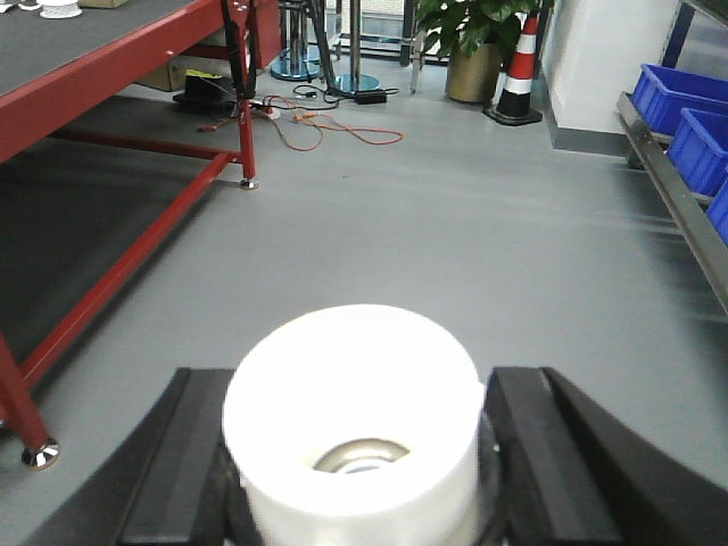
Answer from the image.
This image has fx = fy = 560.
Tell me if the spot at pixel (711, 336) is beyond 3 metres from the camera.
=> no
From the camera's point of view, which is nearer: the spot at pixel (49, 424) or the spot at pixel (404, 238)?
=> I'd say the spot at pixel (49, 424).
I'd like the distance from the camera to the spot at pixel (221, 289). Answer in m. No need to be exact.
=> Somewhere near 1.8 metres.
Estimate how far from the lens the spot at pixel (238, 424) is. Answer in m. No need to be exact.
=> Depth: 0.1 metres.
From this vantage point, how far off is the spot at pixel (226, 339)? Answer in m. No need to be exact.
=> About 1.6 metres from the camera.
How far away does the spot at pixel (164, 423) sit from the point where this was shot? Answer in m. No need to be exact.
=> 0.1 metres from the camera.
